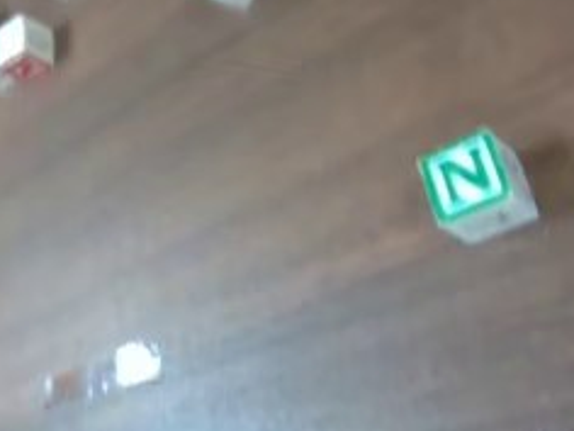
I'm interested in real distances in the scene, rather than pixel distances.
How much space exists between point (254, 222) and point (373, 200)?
66mm

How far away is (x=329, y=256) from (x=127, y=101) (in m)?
0.182

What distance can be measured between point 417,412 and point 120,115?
25.5 cm

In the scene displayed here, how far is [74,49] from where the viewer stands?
52.6 centimetres

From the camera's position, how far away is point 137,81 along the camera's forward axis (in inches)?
18.94

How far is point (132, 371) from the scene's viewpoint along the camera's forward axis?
42.1 centimetres

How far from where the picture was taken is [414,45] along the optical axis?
379 mm

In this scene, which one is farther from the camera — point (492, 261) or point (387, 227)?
point (387, 227)

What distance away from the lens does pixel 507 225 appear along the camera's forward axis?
0.329 metres

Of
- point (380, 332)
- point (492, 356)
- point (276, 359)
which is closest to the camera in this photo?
point (492, 356)

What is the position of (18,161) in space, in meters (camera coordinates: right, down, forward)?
(-0.187, -0.037, 0.529)

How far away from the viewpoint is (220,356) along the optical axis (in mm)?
393

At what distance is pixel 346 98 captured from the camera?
0.393 metres

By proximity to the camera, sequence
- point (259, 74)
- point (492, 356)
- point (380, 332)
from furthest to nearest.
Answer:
point (259, 74), point (380, 332), point (492, 356)

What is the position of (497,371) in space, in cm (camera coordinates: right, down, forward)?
(7.8, 5.9, 32.2)

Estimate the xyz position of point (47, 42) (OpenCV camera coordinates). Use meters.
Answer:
(-0.168, -0.121, 0.531)

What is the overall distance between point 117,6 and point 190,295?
0.216m

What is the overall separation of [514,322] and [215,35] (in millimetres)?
231

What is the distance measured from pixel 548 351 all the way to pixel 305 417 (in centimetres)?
10.6

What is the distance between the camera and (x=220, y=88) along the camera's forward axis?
0.441 m

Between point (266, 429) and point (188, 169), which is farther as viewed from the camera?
point (188, 169)

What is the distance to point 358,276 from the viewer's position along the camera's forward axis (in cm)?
36.3

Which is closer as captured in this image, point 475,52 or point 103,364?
point 475,52
